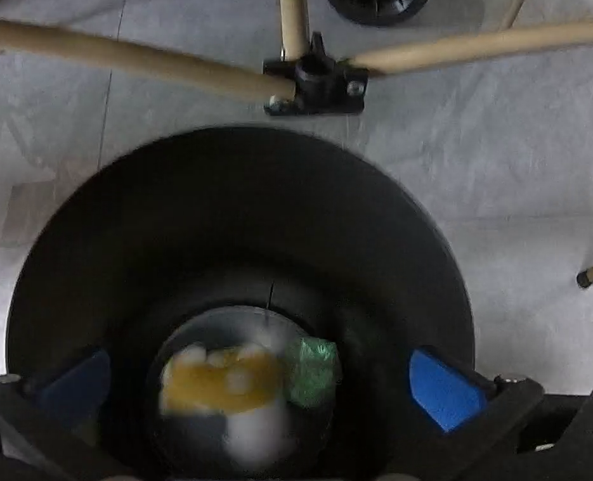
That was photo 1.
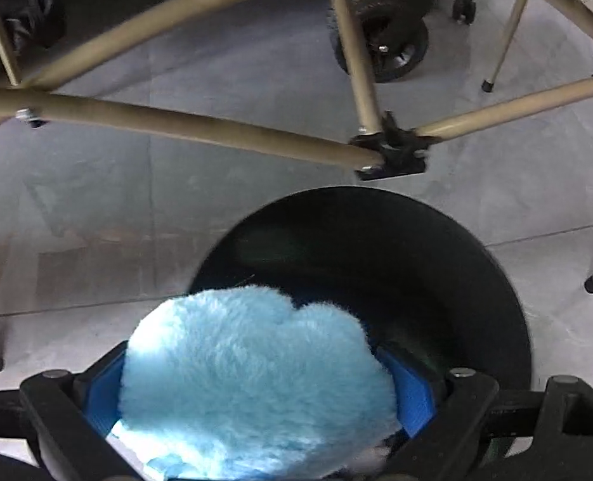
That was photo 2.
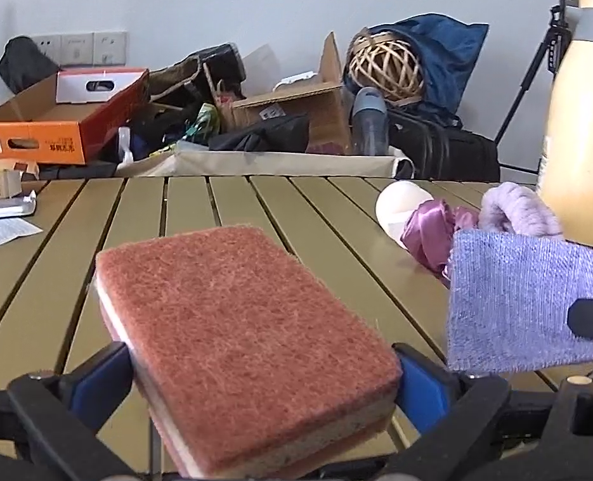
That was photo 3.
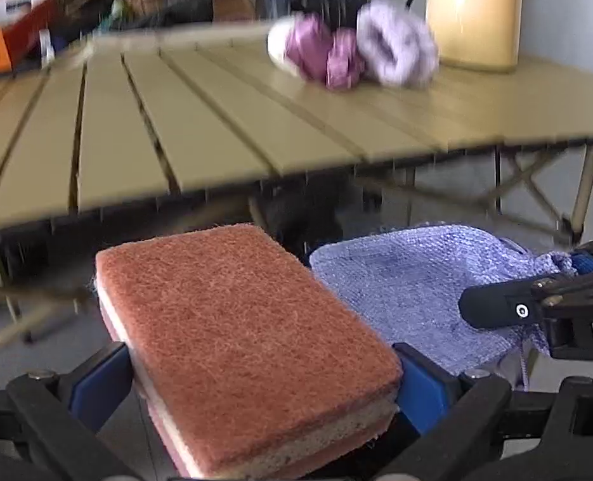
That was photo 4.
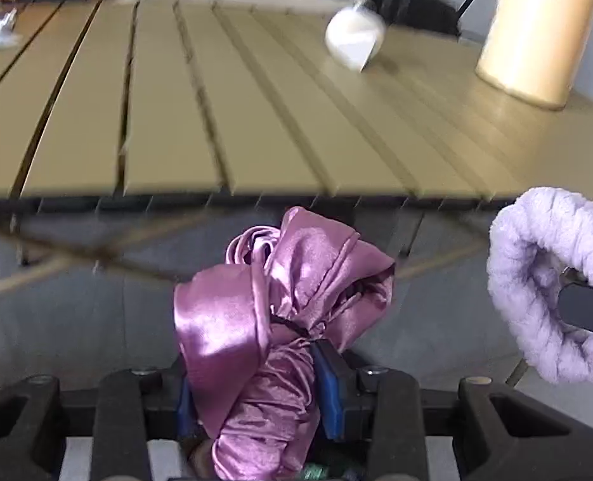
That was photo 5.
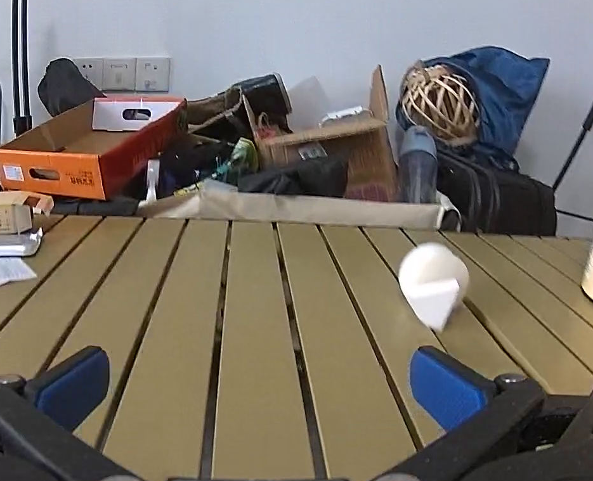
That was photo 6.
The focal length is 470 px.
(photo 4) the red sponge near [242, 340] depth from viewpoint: 13.1cm
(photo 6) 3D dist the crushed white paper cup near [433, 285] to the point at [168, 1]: 101.1cm
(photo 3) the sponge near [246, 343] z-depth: 12.9cm
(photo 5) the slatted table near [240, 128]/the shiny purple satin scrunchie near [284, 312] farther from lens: the slatted table
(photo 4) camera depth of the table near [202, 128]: 35.1cm
